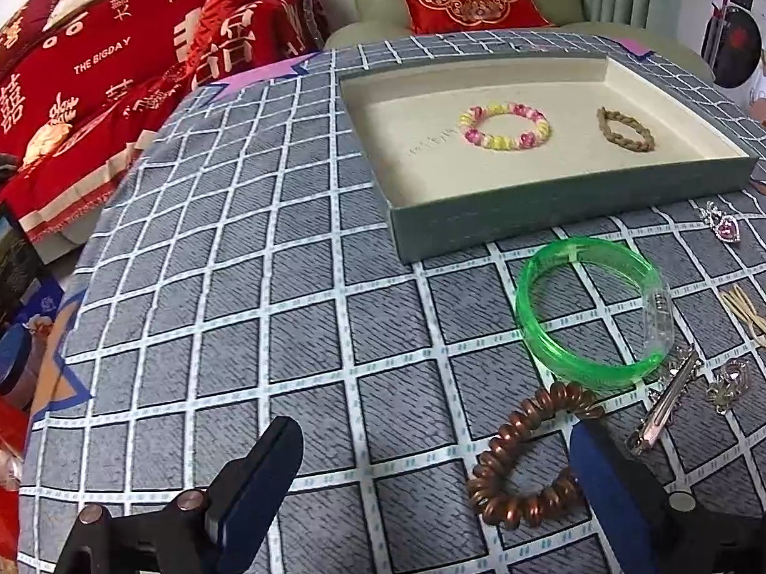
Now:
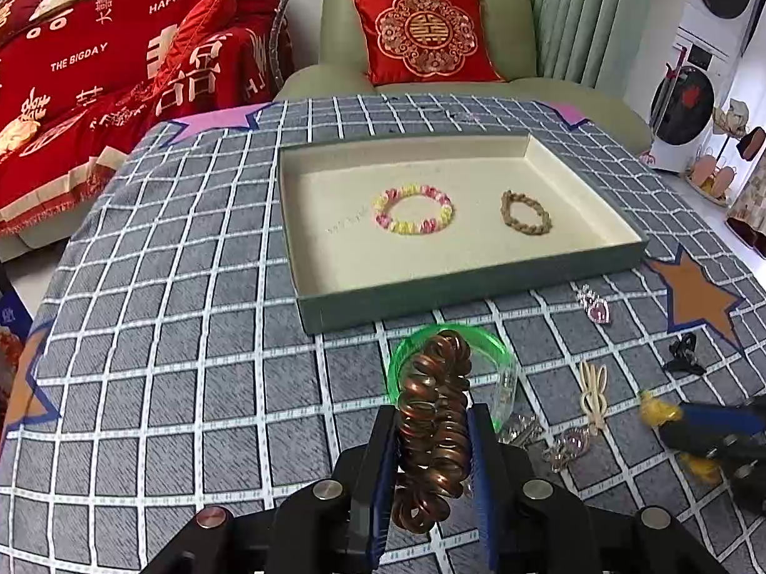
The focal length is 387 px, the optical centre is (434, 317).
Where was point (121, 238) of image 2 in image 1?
[161, 194]
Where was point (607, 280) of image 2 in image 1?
[723, 200]
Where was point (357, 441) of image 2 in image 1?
[485, 391]
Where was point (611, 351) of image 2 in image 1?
[746, 274]
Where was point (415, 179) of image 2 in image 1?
[498, 99]
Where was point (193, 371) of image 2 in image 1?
[253, 321]
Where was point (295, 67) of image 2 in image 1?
[333, 29]
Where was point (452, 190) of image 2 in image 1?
[542, 107]
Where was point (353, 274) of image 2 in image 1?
[451, 189]
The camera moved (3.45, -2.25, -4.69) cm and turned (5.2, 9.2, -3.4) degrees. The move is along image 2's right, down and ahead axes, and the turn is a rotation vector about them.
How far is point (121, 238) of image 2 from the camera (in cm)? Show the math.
Match in image 1: (161, 194)
Lens distortion: too large to triangulate
Depth ≈ 26.8 cm
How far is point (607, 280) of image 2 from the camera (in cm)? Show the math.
Match in image 1: (723, 200)
Lens distortion: too large to triangulate
Depth ≈ 30.4 cm
